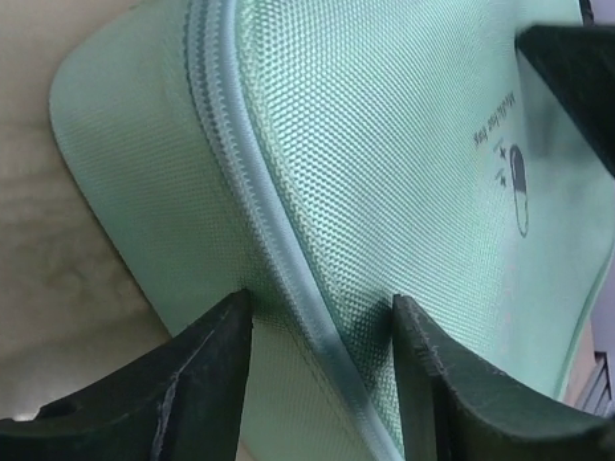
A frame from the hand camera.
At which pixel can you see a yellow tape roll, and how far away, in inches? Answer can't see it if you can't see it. can't see it
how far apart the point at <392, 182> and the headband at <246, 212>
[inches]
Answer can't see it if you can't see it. can't see it
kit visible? Yes
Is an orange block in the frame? No
